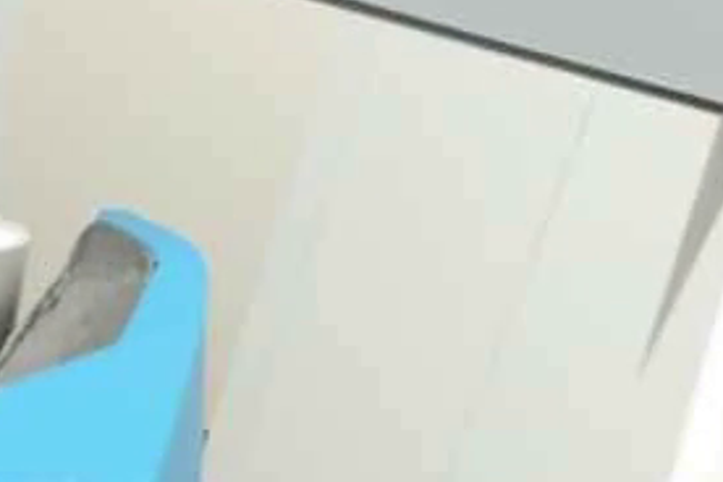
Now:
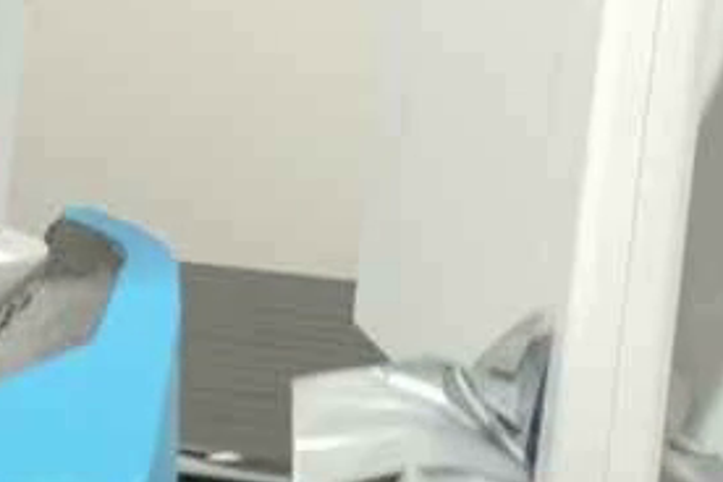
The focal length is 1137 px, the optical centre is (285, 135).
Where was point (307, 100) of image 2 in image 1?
[163, 191]
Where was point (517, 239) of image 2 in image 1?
out of view
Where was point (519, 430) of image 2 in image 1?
out of view
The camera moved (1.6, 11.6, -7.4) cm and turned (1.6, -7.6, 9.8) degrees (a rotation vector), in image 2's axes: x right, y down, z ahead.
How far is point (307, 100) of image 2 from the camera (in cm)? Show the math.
Same point in image 1: (163, 191)
Lens distortion: small
With the camera's turn undone = (163, 191) rotated by (-1.6, 7.6, -9.8) degrees = (327, 229)
Shift in y = 229 - 100 = 129 px
Pixels from centre = 229 - 135 = 94 px
Depth = (focal length * move down - pixels from centre * move ahead) / shift = (1137 * 11.6 - 94 * (-7.4)) / 129 = (13189.2 - (-695.6)) / 129 = 13884.8 / 129 = 107.6 cm
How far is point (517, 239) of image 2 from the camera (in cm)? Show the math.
Same point in image 1: out of view, so can't triangulate
Depth ≈ 41.3 cm
